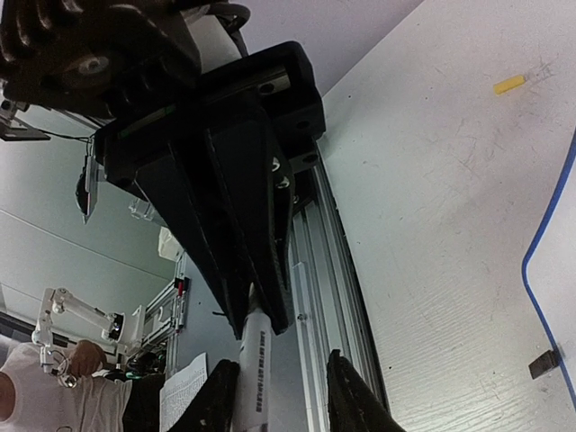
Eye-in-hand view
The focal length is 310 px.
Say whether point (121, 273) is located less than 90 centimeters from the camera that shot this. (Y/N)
N
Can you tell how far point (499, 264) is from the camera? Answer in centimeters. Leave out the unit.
23.6
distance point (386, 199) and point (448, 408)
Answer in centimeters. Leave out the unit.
26.0
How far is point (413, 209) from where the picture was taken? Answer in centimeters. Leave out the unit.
34.5
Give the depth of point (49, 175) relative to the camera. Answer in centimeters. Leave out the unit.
119.9
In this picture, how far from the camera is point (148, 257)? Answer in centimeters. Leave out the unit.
162.3
